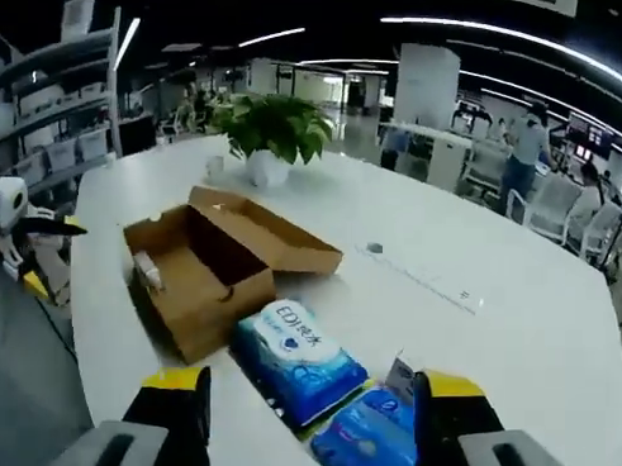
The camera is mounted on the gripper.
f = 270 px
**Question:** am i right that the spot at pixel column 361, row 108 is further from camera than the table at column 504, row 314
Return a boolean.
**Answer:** true

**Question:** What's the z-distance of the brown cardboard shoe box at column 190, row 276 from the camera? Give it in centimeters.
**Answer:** ~44.7 cm

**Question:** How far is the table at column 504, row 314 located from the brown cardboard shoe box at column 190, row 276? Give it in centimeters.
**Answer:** ~59.0 cm

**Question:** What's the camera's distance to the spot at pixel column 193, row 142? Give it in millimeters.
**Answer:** ~1583 mm

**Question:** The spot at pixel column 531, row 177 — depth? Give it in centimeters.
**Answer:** ~191.8 cm

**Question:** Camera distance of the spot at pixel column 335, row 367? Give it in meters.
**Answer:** ~0.252 m

